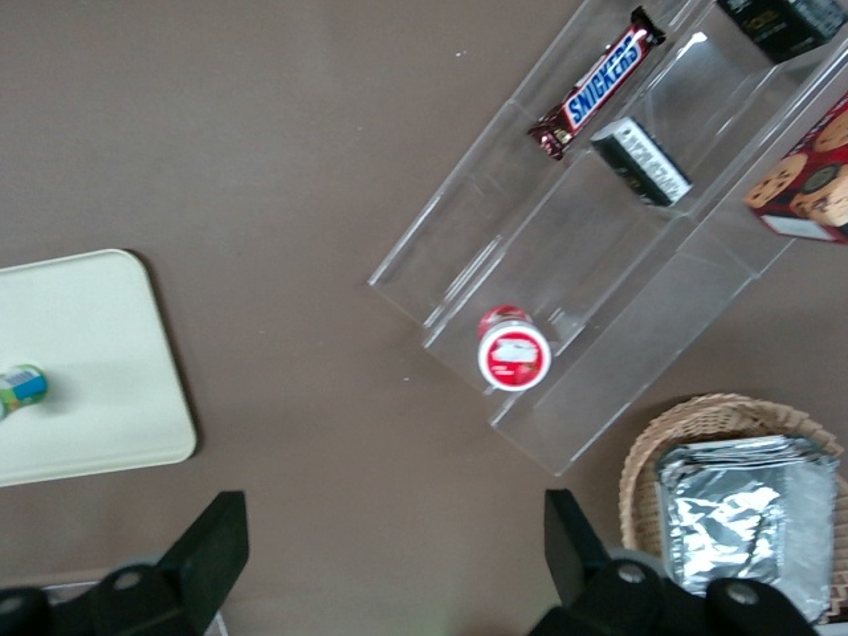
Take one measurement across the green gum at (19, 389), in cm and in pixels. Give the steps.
Real size ~ 4.7 cm
Edges: (9, 369), (26, 404)
Apparent size = sqrt((26 - 9)**2 + (404 - 369)**2) = 39 px
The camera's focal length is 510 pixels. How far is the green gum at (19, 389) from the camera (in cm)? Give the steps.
Distance from the camera = focal length * real size / apparent size = 510 * 4.7 / 39 = 61.5 cm
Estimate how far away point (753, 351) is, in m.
0.558
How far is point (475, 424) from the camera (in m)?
0.599
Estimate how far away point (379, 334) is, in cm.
58.1
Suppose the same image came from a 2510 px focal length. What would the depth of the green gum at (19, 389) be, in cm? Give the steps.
Distance from the camera = focal length * real size / apparent size = 2510 * 4.7 / 39 = 302.5 cm
